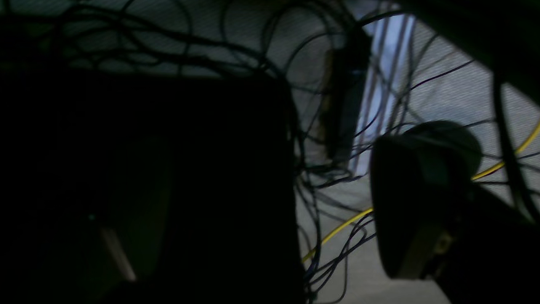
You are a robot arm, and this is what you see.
Tell me by how much the spot at pixel x=419, y=298 is farther from the camera than the spot at pixel x=330, y=234.
Options: 28.7 cm | 47.7 cm
28.7 cm
In this photo, does the spot at pixel x=153, y=44 lie less than 100 cm from the point the shot was taken from?
Options: Yes | No
Yes
Camera distance of the spot at pixel x=329, y=179?
Options: 73.5 cm | 36.8 cm
73.5 cm
